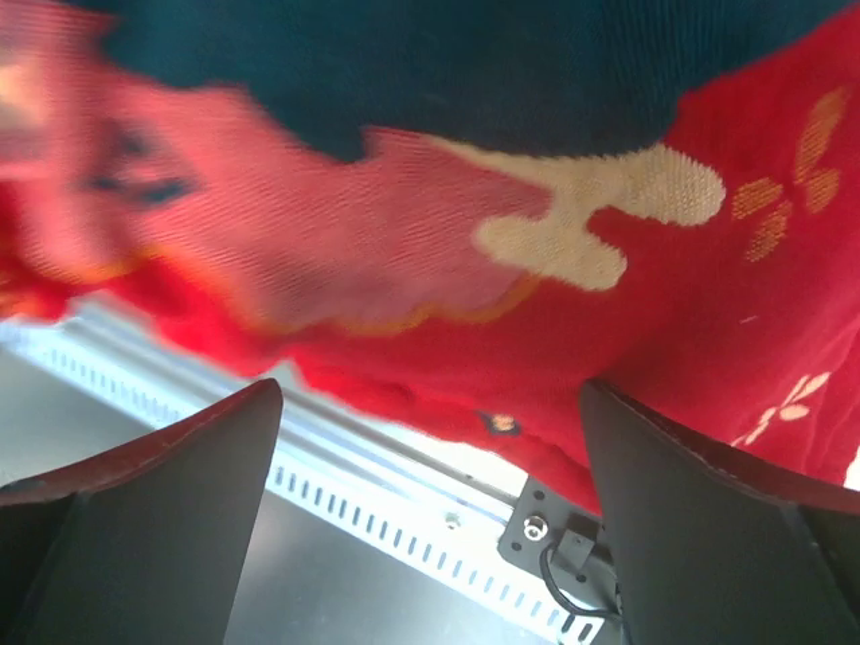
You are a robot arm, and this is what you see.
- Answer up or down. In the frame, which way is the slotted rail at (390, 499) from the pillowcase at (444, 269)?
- down
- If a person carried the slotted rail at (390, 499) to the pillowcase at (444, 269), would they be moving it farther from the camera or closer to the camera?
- closer
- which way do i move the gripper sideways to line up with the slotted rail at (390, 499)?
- left
